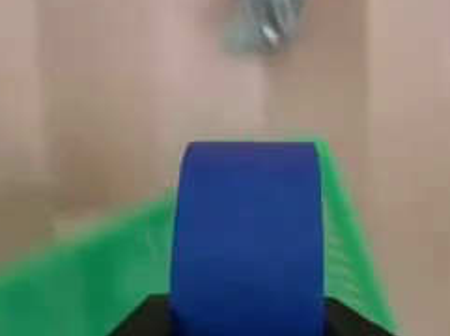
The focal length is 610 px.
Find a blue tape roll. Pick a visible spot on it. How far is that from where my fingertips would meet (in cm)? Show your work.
Where the fingertips would meet: pixel (250, 329), depth: about 10.9 cm
Blue tape roll: pixel (245, 277), depth: about 9.3 cm
Forward = object depth - fingertip depth = 9.3 - 10.9 = -1.6 cm
Right of the fingertips: about -0.2 cm
Down from the fingertips: about -1.1 cm
Distance = sqrt(forward^2 + right^2 + down^2) = sqrt((-1.6)^2 + (-0.2)^2 + (-1.1)^2) = 2.0 cm
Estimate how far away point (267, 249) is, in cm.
9.5
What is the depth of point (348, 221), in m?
0.225
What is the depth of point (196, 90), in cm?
25.1
